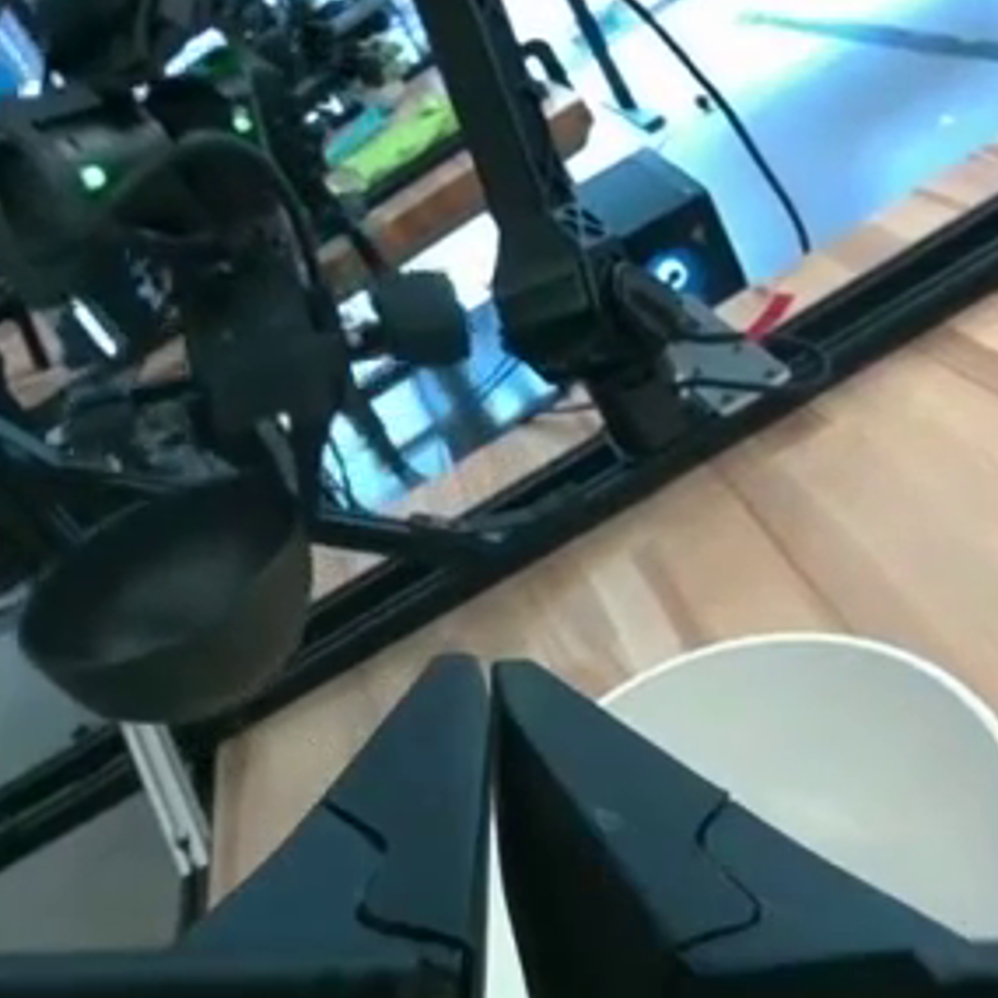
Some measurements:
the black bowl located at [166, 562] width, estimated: 14 cm
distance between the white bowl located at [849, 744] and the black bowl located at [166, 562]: 38 cm
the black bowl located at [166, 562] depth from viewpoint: 60 cm
